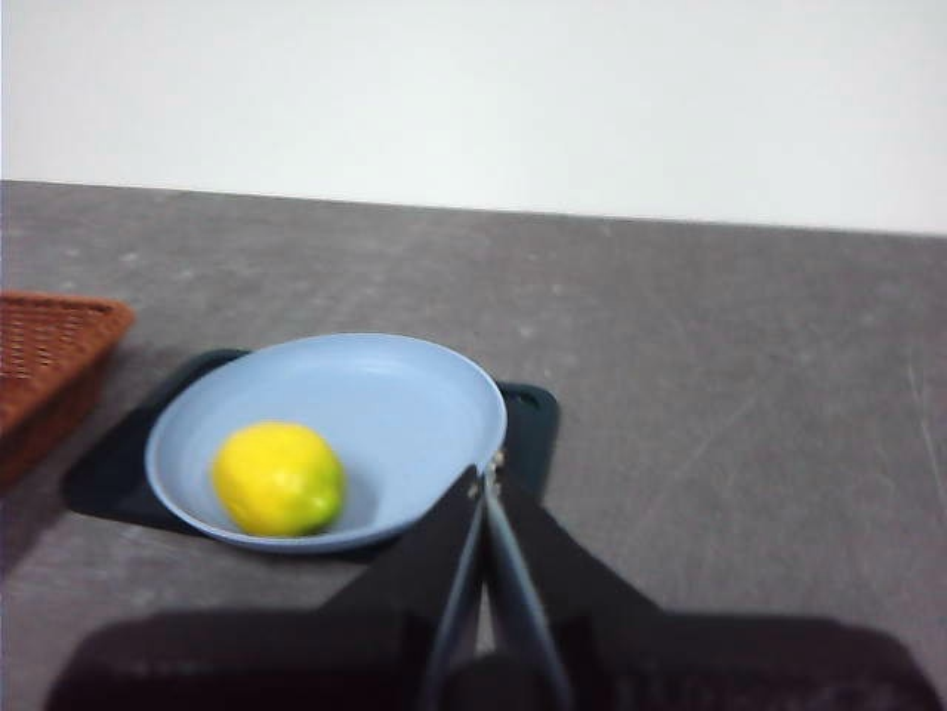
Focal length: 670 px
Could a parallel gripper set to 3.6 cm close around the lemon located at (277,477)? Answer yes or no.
No.
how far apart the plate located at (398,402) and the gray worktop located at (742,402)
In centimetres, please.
Roughly 22.8 cm.
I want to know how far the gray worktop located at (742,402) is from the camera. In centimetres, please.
The camera is 44.7 cm from the gray worktop located at (742,402).
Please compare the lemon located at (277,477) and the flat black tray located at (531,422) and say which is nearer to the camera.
The lemon is closer.
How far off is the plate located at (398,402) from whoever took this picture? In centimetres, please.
Somewhere near 43.0 cm.
